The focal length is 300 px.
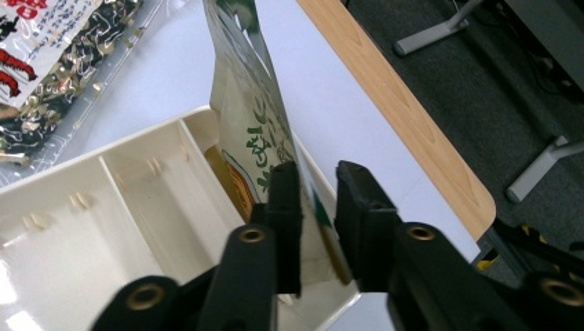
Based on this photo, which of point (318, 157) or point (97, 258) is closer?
point (97, 258)

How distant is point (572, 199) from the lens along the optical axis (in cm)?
134.9

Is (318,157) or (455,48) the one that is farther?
(455,48)

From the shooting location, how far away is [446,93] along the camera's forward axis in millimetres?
1323

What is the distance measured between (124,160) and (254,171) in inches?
3.60

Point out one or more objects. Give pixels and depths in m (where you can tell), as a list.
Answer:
- cream tray [83,228]: 0.195 m
- green-and-white snack pouch [251,117]

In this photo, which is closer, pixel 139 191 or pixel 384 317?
pixel 139 191

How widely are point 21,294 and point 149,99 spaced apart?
0.15 metres

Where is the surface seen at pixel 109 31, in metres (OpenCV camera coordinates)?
(-0.145, -0.107, 0.236)

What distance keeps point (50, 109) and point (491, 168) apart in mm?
1464

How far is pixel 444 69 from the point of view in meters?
1.37

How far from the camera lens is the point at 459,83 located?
136.5 centimetres

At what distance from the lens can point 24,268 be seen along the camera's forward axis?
0.18 meters

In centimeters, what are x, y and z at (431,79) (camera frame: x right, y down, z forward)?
(62.1, -38.3, 132.3)

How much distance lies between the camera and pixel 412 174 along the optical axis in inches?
11.67

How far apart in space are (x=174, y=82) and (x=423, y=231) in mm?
240

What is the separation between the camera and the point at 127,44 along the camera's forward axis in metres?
0.24

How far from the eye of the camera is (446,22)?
142.0 cm
